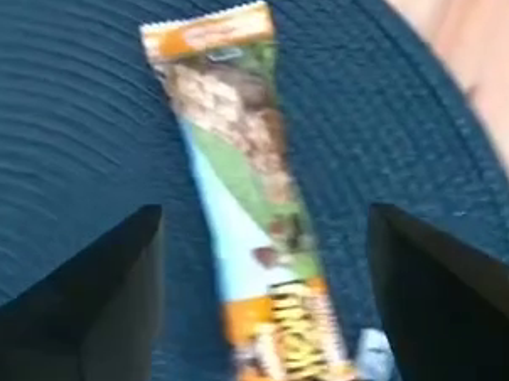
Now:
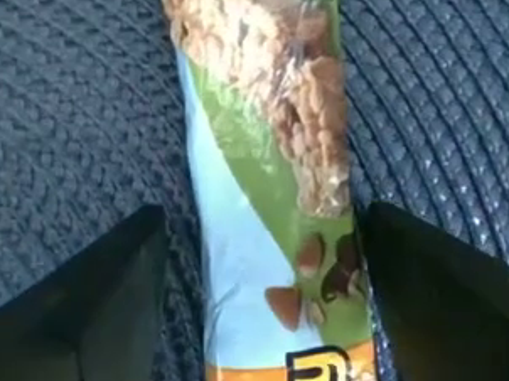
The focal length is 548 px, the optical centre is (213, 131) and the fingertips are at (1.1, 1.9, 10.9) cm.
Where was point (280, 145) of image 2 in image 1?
[247, 164]
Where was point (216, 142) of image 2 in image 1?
[213, 166]
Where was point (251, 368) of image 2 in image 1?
[247, 298]
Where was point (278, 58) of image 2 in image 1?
[240, 113]
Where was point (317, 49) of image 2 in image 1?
[263, 104]
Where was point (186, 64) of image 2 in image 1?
[184, 123]
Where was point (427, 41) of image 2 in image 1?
[345, 91]
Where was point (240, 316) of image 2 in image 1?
[236, 266]
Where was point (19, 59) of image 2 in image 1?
[85, 125]
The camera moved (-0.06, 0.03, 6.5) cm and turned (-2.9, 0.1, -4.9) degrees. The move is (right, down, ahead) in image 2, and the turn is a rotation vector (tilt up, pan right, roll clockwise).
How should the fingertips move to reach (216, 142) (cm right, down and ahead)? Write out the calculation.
Match in image 1: (213, 166)
Lens distortion: small
Without the rotation = (213, 166) rotated by (2.9, -0.1, 4.9) degrees = (210, 138)
Parallax in x = 210 − 216 = -6 px, too small to triangulate
Depth ≈ 10.3 cm
Right of the camera = (x − centre x) × depth ÷ focal length = (216 − 213) × 10.3 ÷ 548 = 0.1 cm
Down from the camera = (y − centre y) × depth ÷ focal length = (142 − 131) × 10.3 ÷ 548 = 0.2 cm
Offset = (right, down, depth) − fingertips = (0.1, 0.2, 10.3) − (1.1, 1.9, 10.9) = (-1.0, -1.7, -0.6) cm
Between the fingers? maybe
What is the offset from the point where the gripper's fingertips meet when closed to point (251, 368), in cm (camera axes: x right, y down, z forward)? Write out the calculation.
Match in image 1: (247, 298)
Lens distortion: small
Without the rotation = (247, 298) rotated by (2.9, -0.1, 4.9) degrees = (233, 270)
Parallax in y = 270 − 368 = -98 px
Pixels from centre = 270 − 131 = 139 px
Depth = (focal length × move down − pixels from centre × move ahead) ÷ parallax = (548 × 0.03 − 139 × 6.5) ÷ (-98) = (16.44 − 903.5) ÷ (-98) = -887.06 ÷ (-98) = 9.1 cm
Right of the camera = (x − centre x) × depth ÷ focal length = (251 − 213) × 9.1 ÷ 548 = 0.6 cm
Down from the camera = (y − centre y) × depth ÷ focal length = (368 − 131) × 9.1 ÷ 548 = 3.9 cm
Offset = (right, down, depth) − fingertips = (0.6, 3.9, 9.1) − (1.1, 1.9, 10.9) = (-0.5, 2.0, -1.8) cm
Between the fingers? maybe
